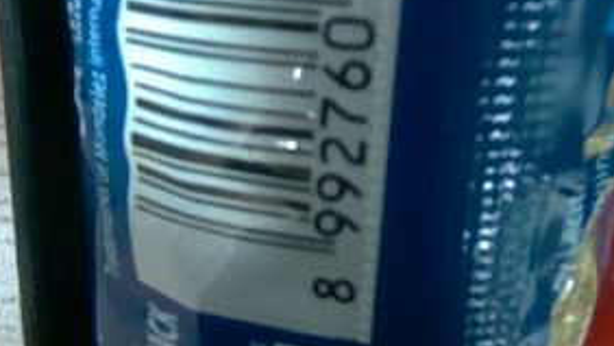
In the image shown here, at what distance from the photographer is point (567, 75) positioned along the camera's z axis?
0.166 feet

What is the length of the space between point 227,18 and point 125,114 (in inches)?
0.43

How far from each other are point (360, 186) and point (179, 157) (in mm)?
13

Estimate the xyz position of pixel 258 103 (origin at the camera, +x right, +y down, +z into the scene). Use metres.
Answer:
(-0.003, -0.005, 0.049)

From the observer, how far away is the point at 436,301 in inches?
2.03

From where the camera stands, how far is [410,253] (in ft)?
0.17

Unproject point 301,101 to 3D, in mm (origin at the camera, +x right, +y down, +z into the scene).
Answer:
(0, -5, 49)

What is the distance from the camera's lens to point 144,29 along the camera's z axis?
0.167 ft

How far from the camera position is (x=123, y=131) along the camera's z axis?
0.05 meters

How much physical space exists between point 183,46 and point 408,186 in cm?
1.8

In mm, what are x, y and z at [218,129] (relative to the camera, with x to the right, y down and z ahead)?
(-6, -3, 50)

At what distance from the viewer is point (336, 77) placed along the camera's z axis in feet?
0.16

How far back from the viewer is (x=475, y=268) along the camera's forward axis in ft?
0.17

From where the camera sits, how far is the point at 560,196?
0.172 feet

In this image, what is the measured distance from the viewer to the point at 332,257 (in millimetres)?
51

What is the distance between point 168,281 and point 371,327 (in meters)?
0.01
